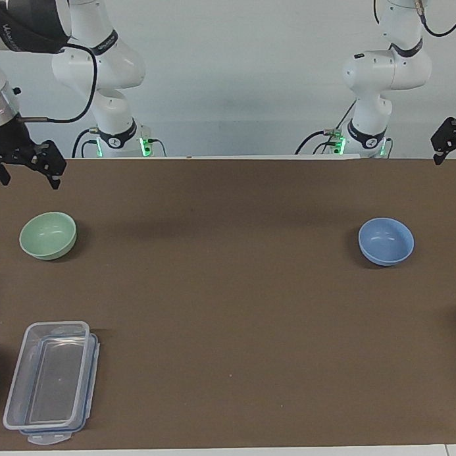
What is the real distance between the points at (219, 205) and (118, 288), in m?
0.355
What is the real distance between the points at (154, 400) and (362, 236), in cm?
63.6
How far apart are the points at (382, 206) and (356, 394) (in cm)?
53.5
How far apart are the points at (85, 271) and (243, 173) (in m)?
0.525
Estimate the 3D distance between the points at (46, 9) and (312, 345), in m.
0.781
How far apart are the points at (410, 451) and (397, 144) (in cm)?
161.3
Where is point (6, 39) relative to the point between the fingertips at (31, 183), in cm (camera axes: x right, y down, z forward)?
6.6, -17.0, -19.2
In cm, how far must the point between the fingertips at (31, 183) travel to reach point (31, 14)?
30.9
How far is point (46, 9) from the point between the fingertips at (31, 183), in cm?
31.6
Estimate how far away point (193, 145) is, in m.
2.015
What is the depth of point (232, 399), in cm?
84.0
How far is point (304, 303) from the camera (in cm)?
96.9
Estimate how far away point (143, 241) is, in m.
1.067
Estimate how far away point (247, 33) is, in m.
1.557
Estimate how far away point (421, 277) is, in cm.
101.5
